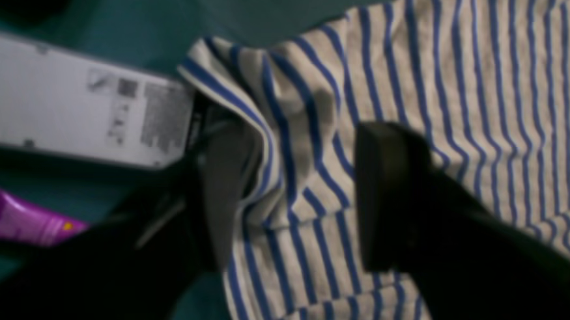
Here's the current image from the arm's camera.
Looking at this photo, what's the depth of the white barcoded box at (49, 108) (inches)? Estimated at 6.5 inches.
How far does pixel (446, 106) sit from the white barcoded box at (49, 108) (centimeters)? Straight line: 23.8 centimeters.
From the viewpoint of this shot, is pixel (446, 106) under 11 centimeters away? no
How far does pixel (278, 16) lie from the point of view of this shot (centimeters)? 20.6 centimeters, roughly.
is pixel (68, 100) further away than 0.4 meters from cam no
